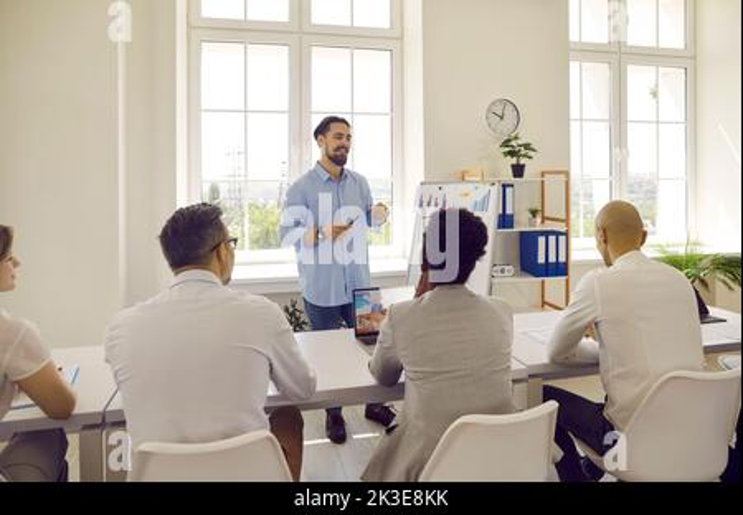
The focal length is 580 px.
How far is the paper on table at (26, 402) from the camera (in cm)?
176.9
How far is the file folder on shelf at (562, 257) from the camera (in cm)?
427.0
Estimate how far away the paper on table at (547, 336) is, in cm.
241.4
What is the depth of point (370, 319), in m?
2.377
